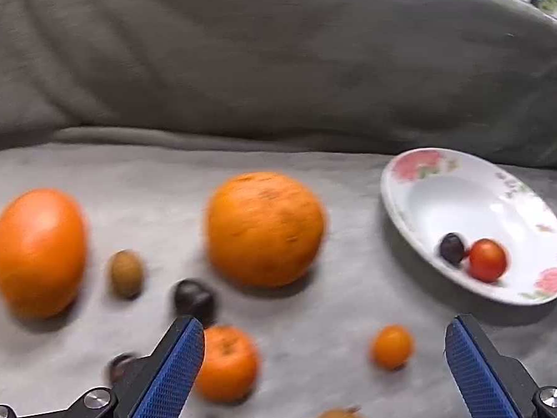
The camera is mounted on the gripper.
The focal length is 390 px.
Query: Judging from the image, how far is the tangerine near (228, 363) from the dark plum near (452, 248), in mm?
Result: 177 millimetres
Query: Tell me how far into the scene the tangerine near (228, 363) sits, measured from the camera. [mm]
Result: 163 millimetres
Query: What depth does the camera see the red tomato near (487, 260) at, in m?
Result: 0.260 metres
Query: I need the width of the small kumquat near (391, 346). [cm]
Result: 2.5 centimetres
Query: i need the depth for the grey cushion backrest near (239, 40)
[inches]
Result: 10.6 inches
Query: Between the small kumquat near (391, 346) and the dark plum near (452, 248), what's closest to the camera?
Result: The small kumquat
